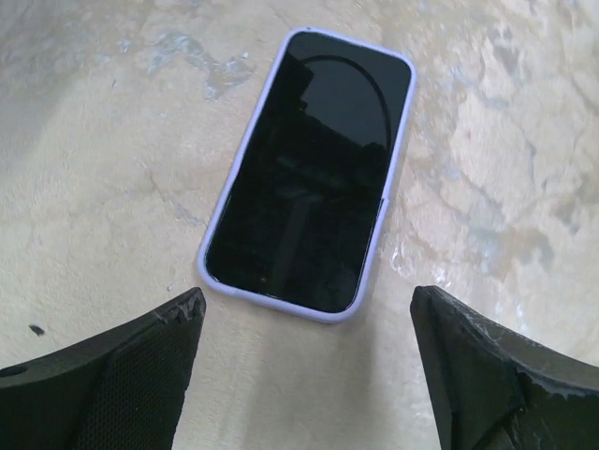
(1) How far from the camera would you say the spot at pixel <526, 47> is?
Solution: Maybe 23.9 cm.
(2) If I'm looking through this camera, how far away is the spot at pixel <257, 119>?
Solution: About 20.8 cm.
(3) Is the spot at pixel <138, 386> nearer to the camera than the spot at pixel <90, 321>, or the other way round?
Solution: The nearer one is the spot at pixel <138, 386>.
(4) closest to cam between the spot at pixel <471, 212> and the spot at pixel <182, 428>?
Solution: The spot at pixel <182, 428> is nearer the lens.
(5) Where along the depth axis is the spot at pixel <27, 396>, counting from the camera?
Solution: Roughly 6.8 cm from the viewpoint.
